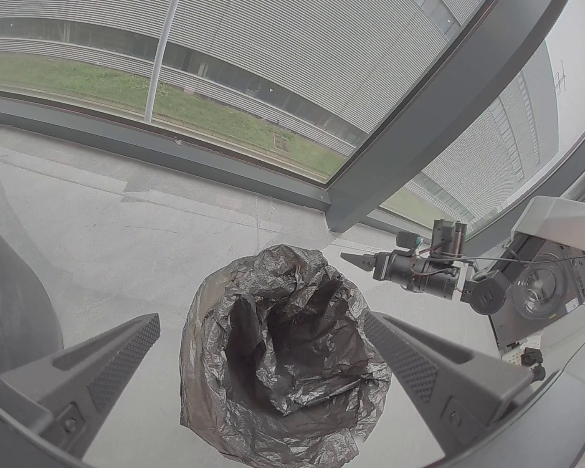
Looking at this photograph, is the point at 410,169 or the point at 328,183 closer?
the point at 410,169

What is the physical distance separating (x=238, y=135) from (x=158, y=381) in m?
0.60

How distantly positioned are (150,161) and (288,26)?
46.8 centimetres

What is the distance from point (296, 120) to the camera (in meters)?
0.55

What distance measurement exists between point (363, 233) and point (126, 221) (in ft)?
2.59

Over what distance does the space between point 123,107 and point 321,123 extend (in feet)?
1.79

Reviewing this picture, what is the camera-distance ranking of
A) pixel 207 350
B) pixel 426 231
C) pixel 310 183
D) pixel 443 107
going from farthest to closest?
pixel 426 231
pixel 310 183
pixel 443 107
pixel 207 350

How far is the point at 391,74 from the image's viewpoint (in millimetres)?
458

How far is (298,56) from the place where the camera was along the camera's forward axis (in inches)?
15.65

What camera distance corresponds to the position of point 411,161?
512 millimetres

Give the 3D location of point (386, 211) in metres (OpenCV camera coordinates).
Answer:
(0.437, -0.097, 0.975)

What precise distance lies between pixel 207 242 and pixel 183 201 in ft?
0.41

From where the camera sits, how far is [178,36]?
0.30 metres

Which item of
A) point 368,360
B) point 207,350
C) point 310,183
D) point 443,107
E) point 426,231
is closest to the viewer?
point 207,350

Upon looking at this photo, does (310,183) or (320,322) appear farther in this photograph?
(310,183)

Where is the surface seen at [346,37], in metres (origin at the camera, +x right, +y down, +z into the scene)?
(0.139, -0.431, 0.370)

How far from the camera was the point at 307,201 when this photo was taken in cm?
71.3

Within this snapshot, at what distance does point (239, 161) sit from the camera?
1.967 feet

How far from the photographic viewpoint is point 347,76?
45.4 cm

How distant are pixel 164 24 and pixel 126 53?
11.5cm

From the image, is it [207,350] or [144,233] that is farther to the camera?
[144,233]

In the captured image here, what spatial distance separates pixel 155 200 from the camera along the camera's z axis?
0.44 m

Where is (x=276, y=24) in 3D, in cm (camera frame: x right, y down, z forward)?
(-1.7, -43.1, 32.9)
